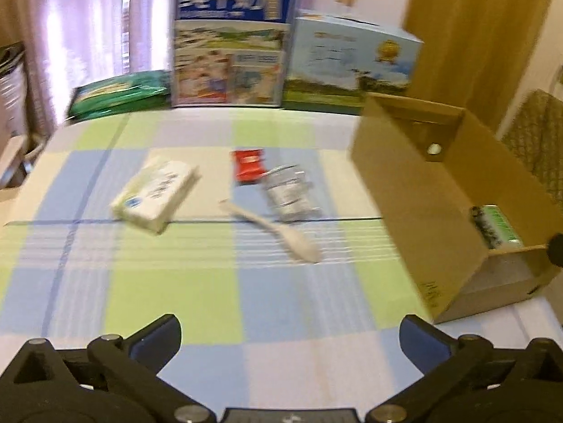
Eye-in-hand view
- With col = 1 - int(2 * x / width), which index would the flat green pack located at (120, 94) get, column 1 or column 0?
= column 1
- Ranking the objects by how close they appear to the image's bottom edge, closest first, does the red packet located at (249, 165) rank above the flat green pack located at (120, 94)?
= yes
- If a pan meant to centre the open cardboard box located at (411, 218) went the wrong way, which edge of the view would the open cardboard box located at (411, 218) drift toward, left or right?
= right
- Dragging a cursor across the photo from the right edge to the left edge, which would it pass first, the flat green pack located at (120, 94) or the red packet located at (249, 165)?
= the red packet
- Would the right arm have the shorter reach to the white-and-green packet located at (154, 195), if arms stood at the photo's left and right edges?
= no
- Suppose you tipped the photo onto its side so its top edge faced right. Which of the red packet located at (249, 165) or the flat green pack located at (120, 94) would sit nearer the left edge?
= the red packet
